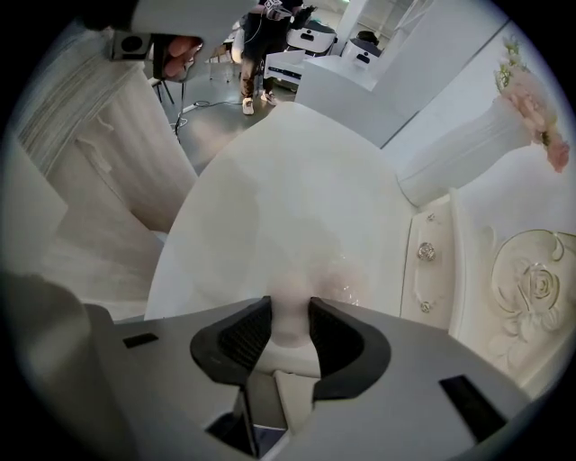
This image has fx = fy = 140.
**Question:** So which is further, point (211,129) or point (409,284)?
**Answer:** Point (211,129)

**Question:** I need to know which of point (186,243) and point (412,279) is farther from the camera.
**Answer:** Point (412,279)

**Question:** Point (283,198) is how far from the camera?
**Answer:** 15.1 cm

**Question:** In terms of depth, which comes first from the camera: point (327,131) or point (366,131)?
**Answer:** Point (327,131)

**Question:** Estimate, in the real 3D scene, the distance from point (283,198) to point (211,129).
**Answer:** 129.7 cm

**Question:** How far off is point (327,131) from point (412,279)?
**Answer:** 27.4 cm

